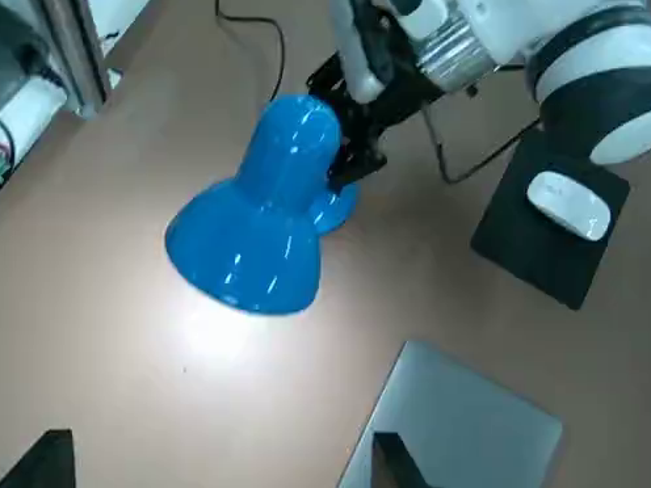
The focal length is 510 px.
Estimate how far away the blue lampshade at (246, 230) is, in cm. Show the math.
Physical size ~ 12.0 cm
Endpoints: (235, 306), (264, 113)
Size in pixels = sqrt((264 - 235)**2 + (306 - 113)**2) = 195 px
Distance from the camera = focal length * physical size / size in pixels = 510 * 12.0 / 195 = 31.4 cm
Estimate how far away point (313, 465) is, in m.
0.564
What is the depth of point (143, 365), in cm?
57.1
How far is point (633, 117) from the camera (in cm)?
37.4
